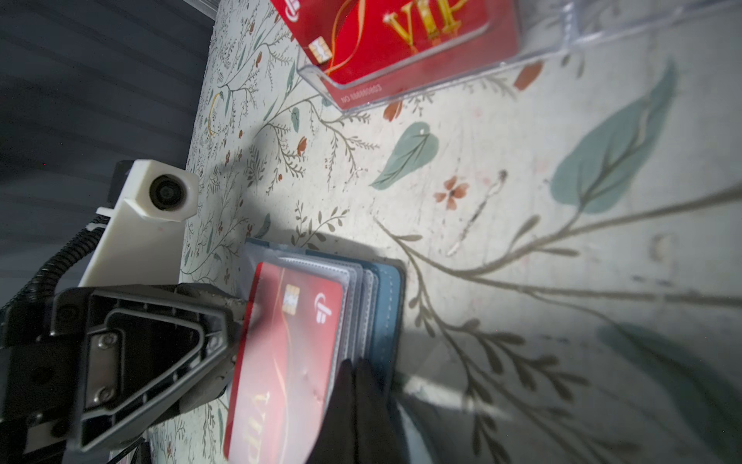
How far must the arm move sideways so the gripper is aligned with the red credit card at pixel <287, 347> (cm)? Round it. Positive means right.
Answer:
-3
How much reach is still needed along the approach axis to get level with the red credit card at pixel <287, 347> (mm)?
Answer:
15
